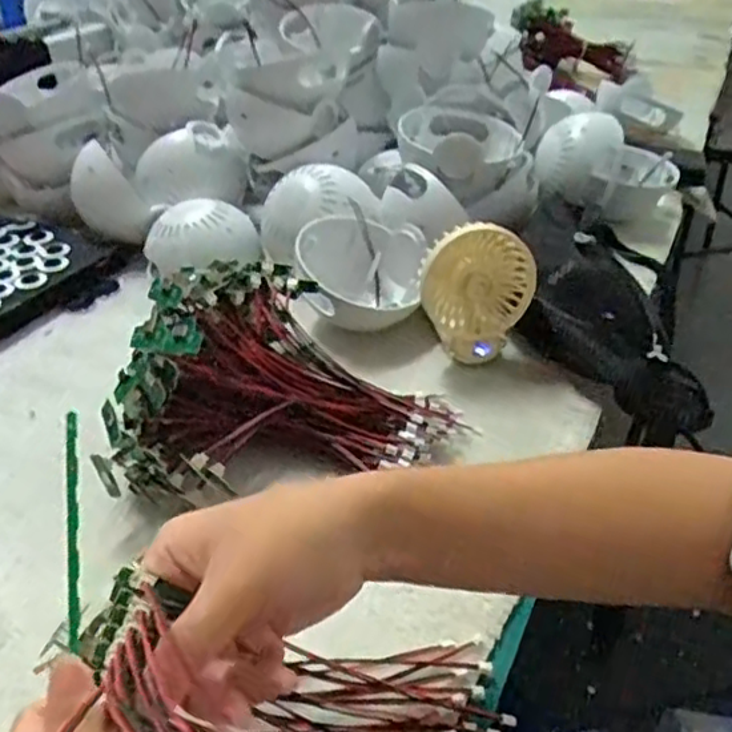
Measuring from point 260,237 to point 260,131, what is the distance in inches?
4.10

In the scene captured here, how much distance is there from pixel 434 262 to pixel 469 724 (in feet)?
1.049

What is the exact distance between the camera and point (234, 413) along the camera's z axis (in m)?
0.495

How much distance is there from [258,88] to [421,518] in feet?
1.646

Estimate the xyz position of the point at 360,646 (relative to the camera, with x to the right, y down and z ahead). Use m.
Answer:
(-0.003, 0.153, 0.408)

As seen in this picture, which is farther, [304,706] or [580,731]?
[580,731]

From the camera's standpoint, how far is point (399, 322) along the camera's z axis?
0.622 metres

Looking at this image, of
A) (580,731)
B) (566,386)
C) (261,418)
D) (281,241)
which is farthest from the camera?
(580,731)

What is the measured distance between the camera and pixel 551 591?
354 mm

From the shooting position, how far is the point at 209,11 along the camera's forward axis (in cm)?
101.5

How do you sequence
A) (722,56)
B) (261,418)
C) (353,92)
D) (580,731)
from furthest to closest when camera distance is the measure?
(722,56) → (580,731) → (353,92) → (261,418)

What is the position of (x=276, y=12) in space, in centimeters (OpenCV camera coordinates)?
(-11.3, -44.5, 93.8)

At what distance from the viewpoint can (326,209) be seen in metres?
0.668

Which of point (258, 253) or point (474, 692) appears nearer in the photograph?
point (474, 692)

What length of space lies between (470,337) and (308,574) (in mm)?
329

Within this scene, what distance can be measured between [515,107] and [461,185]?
4.55 inches

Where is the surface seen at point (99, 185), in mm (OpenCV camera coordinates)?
(-258, -175, 722)

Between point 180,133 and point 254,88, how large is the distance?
0.340ft

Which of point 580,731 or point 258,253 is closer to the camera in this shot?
point 258,253

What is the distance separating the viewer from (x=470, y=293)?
0.575 m

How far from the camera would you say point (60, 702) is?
257 mm

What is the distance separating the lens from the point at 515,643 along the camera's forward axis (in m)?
0.407

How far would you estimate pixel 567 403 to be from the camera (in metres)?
0.566
